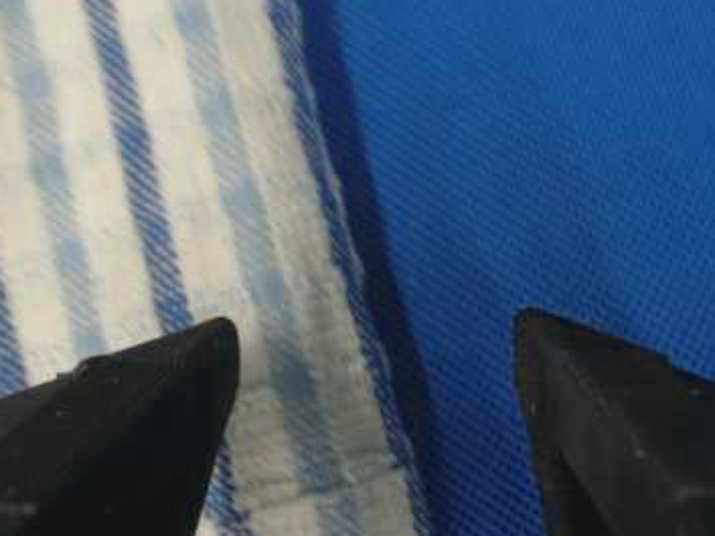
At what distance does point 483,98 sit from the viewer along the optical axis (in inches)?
7.20

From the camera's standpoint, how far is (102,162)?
17.4cm

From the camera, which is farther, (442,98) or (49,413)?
(442,98)

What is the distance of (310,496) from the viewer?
0.167 metres

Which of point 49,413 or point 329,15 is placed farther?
point 329,15

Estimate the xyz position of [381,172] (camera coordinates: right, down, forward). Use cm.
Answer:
(0.3, -1.3, 18.1)

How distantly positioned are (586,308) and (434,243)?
0.022 meters

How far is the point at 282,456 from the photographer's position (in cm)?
16.8

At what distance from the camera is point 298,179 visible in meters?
0.174

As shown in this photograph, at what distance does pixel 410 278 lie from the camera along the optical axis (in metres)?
0.178

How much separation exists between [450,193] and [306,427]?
3.8 cm

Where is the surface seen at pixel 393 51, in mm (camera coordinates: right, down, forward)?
(5, -30, 185)

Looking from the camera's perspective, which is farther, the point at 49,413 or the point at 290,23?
the point at 290,23

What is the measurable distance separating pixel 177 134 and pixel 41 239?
0.074 feet

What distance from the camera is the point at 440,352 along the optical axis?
17.6 centimetres

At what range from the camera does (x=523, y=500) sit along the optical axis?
17.1 centimetres

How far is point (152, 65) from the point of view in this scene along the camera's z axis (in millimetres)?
176

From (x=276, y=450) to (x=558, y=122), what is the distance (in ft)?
0.195

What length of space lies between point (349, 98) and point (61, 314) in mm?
49

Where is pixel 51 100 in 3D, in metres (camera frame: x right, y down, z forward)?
(-0.041, -0.022, 0.177)

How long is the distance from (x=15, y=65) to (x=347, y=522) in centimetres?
7.5
